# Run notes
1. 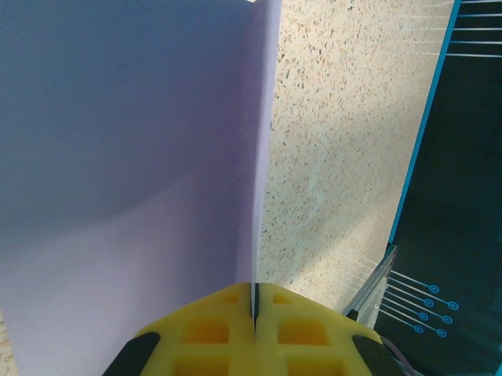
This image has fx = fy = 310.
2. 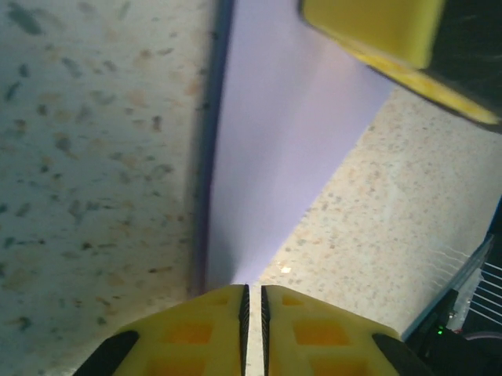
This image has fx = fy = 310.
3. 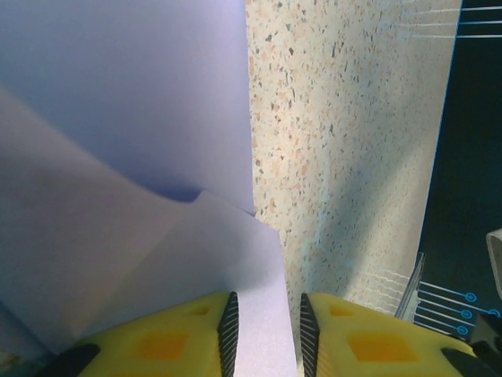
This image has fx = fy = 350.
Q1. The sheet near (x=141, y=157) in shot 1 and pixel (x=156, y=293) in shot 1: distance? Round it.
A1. 6 cm

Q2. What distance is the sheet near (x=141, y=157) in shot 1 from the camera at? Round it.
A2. 11 cm

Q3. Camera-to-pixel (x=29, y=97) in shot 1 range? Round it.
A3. 8 cm

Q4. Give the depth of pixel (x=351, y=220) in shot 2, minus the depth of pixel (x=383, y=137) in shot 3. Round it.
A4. -7 cm

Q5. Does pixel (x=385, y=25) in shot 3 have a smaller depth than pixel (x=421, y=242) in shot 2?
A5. yes

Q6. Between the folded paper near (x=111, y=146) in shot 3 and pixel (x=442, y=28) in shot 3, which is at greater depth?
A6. pixel (x=442, y=28) in shot 3

